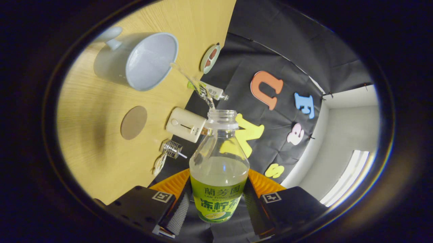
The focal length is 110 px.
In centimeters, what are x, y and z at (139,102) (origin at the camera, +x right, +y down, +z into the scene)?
(-22.6, -7.0, 24.0)

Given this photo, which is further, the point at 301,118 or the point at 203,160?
the point at 301,118

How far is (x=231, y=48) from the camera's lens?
2.071ft

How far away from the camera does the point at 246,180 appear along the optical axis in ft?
0.330

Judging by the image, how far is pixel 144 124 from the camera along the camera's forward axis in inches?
12.57

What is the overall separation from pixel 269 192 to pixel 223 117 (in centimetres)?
9.4

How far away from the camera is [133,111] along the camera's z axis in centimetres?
23.1

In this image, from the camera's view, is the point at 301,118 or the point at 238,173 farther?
the point at 301,118

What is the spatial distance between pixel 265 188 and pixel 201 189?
2.44 inches

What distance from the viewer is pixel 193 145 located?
749 millimetres

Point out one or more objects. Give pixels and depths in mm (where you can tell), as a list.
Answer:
- table (91, 158)
- bottle (220, 168): 89 mm
- small packet (209, 90): 470 mm
- cup (143, 60)

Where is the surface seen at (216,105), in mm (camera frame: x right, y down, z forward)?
(-24, -139, 727)

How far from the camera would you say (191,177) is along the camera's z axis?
96 mm

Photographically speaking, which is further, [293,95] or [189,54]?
[293,95]

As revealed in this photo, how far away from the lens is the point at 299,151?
968 mm

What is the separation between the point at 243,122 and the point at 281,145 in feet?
1.615

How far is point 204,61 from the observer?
45.4 cm

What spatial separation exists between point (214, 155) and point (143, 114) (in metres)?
0.321
